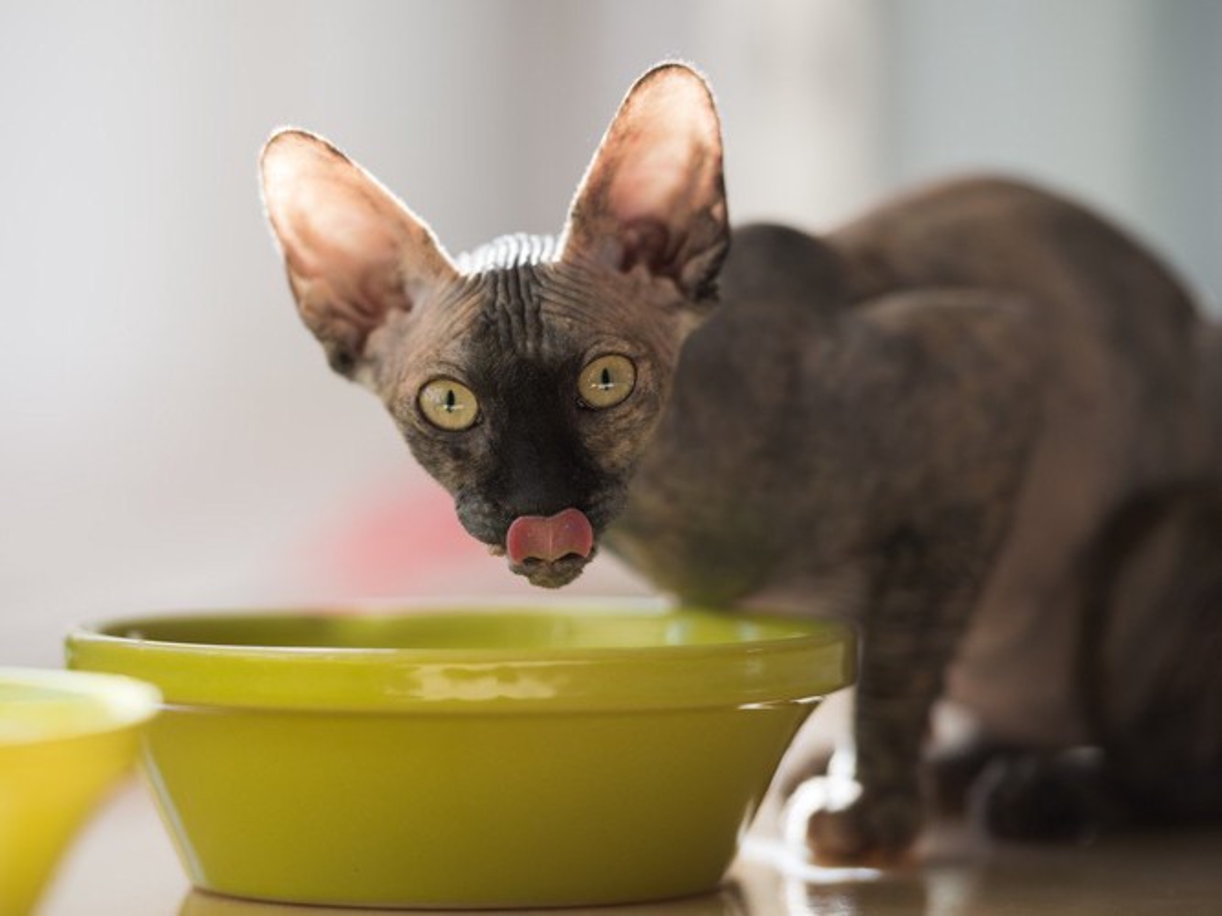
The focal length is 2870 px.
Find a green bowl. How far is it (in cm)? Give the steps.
Location: (469, 748)
Endpoints: (145, 753), (849, 676)
Size in pixels = √((849 - 145)² + (753 - 676)²) = 708 px
Actual size ≈ 16.3 cm
Distance from the camera = focal length × actual size / size in pixels = 2870 × 16.3 / 708 = 66.1 cm
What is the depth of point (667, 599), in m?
0.83
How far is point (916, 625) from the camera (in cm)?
79.6
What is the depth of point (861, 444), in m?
0.79
